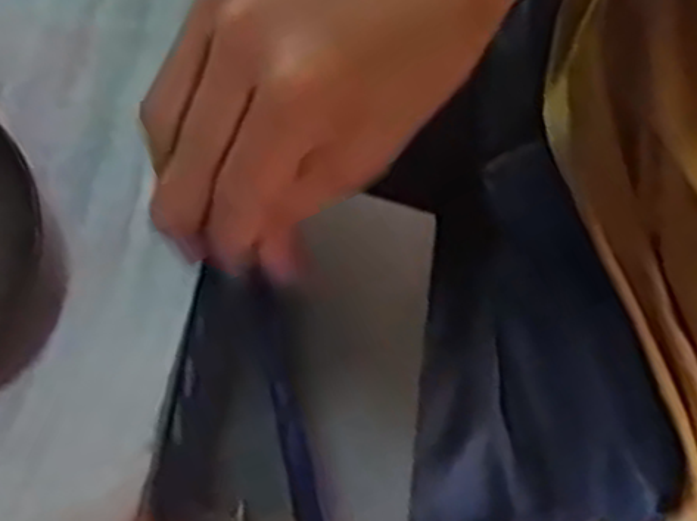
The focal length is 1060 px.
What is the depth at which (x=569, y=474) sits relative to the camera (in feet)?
1.466

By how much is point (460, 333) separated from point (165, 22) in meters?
0.179

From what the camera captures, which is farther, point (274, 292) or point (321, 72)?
point (274, 292)

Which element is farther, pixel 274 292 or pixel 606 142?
pixel 606 142

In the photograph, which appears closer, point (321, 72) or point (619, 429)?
point (321, 72)

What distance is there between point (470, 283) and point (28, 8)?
0.703ft

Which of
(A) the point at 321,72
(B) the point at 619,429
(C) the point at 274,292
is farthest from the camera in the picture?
(B) the point at 619,429

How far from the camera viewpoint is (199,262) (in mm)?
327

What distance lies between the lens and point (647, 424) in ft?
1.517

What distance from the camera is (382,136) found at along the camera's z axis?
305 mm

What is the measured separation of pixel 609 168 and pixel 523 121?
0.043 m

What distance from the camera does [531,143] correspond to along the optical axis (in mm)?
484

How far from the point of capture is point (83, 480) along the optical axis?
30.4cm

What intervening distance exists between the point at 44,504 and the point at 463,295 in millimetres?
215

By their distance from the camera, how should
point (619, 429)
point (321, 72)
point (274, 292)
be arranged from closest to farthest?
point (321, 72)
point (274, 292)
point (619, 429)

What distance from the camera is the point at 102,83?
1.212 ft

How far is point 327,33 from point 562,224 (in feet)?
0.763

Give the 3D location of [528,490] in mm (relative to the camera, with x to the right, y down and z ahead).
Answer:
(72, 93, 445)

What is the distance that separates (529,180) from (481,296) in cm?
6.1

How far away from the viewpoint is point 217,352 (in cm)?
33.6

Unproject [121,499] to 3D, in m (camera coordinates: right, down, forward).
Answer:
(-0.065, 0.069, 0.304)

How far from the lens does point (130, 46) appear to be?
0.375 m

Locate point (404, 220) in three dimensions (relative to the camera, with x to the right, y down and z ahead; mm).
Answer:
(19, -14, 373)
